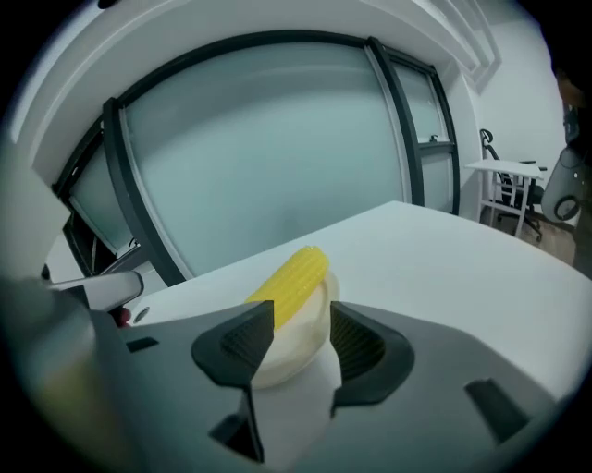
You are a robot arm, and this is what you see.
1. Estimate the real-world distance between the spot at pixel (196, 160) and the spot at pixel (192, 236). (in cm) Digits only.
36.2
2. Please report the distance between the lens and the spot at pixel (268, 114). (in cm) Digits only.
50.9
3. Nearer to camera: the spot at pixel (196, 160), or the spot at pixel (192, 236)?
spot at pixel (196, 160)
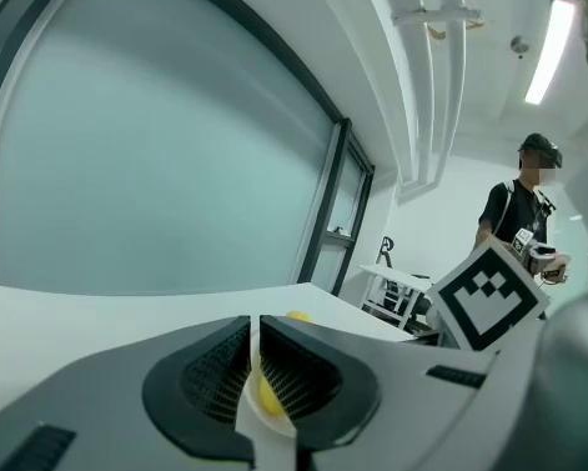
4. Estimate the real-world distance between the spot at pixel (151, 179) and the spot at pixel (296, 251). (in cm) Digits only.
96.4
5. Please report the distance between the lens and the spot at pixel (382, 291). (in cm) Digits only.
210.6
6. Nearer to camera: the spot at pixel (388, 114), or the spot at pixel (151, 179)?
spot at pixel (151, 179)
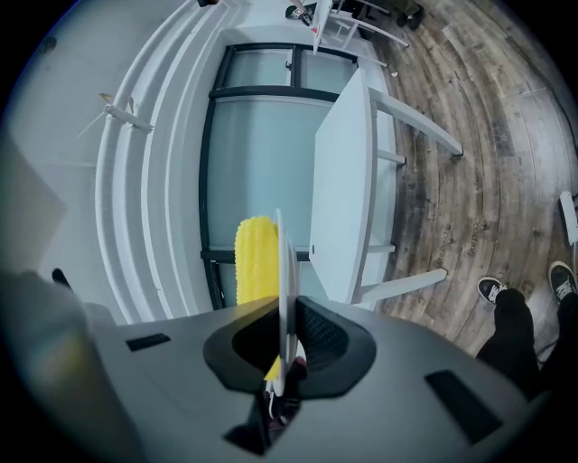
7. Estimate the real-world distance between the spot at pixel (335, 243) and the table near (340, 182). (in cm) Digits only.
23.7
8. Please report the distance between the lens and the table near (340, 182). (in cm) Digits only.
47.7
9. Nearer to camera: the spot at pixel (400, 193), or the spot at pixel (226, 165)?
spot at pixel (400, 193)
